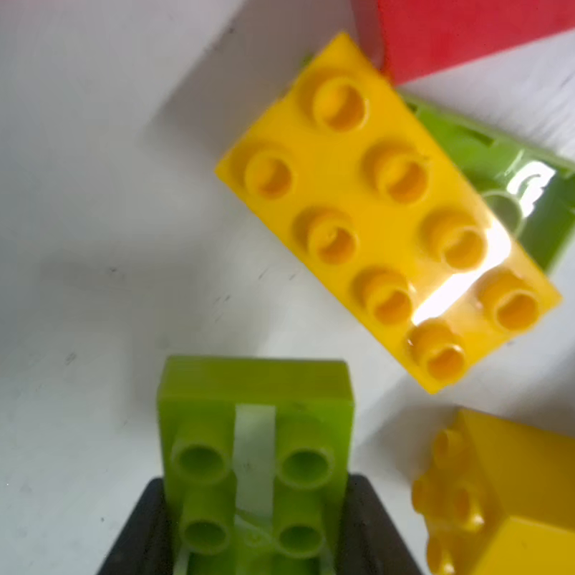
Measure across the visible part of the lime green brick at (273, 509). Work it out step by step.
True size ≈ 2.9 cm
Edge pixels: (169, 507), (341, 511)
Apparent size = √((341 − 169)² + (511 − 507)²) = 172 px
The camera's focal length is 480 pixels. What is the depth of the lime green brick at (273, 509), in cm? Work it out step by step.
Distance = focal length × true size / apparent size = 480 × 2.9 / 172 = 8.1 cm
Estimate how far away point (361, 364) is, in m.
0.13
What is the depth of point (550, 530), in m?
0.10
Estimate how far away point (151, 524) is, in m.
0.08
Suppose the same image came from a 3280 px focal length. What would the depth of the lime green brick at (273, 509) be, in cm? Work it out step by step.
Distance = focal length × true size / apparent size = 3280 × 2.9 / 172 = 55.3 cm
